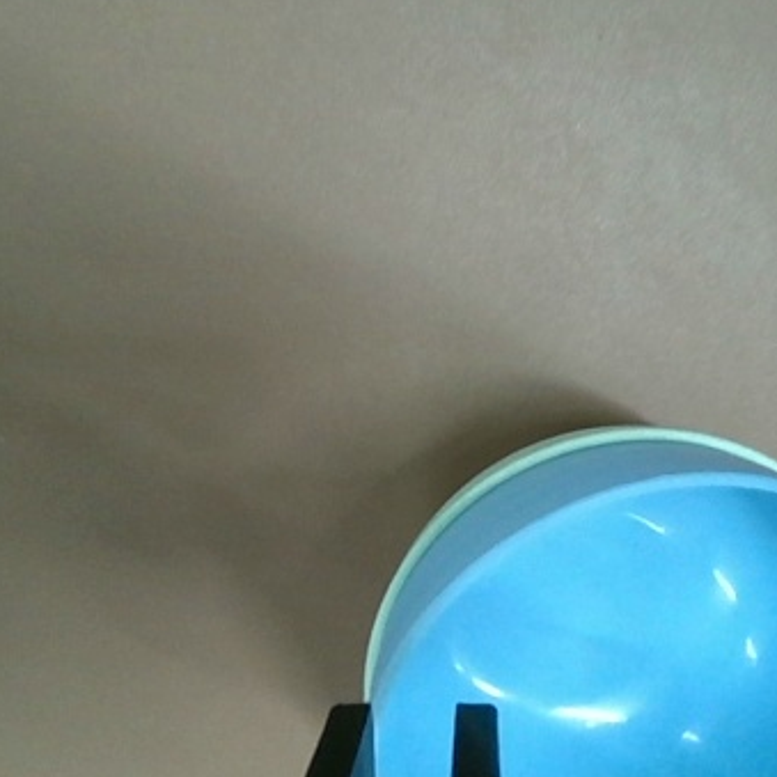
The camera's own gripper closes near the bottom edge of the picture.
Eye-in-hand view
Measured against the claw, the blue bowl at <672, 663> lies right.
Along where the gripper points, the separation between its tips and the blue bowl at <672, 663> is 10 cm.
